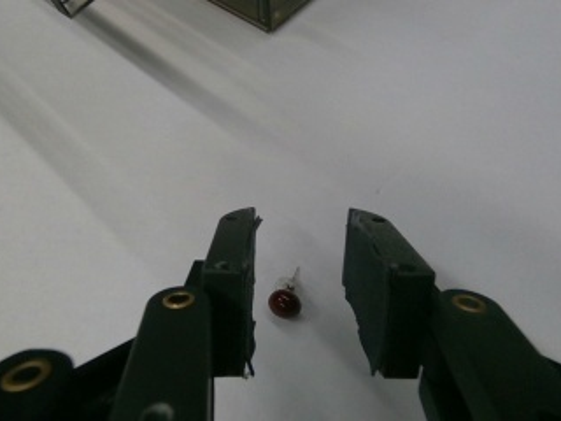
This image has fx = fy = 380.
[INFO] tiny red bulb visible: 1
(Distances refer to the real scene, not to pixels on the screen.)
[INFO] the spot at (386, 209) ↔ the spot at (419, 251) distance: 20 millimetres
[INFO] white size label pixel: Can't see any white size label
